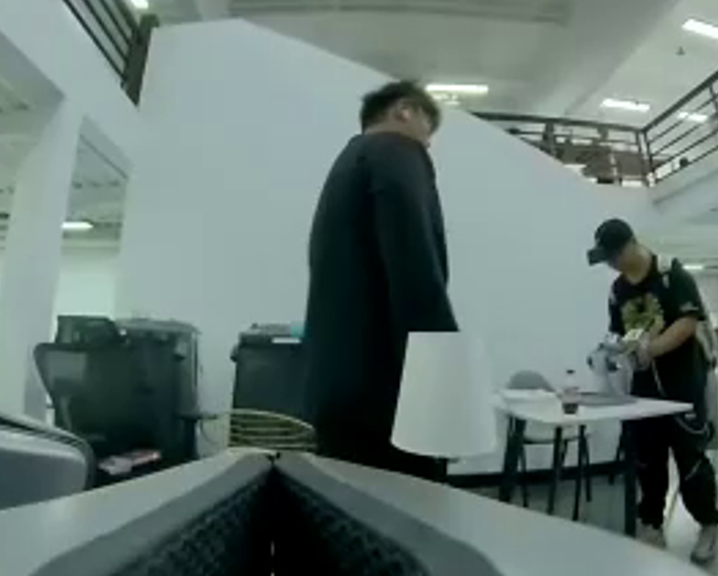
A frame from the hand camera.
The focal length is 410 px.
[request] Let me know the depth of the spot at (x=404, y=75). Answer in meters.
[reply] Estimated at 7.191 m.
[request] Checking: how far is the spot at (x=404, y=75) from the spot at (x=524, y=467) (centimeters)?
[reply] 680.8 cm or so.
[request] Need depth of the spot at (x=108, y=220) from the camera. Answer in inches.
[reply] About 167.8 in from the camera.
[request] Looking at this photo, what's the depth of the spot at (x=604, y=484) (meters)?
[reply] 2.651 m, roughly.
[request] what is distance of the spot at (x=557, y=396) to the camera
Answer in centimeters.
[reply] I'd estimate 178.1 cm.
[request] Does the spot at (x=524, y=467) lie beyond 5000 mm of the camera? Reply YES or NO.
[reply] NO
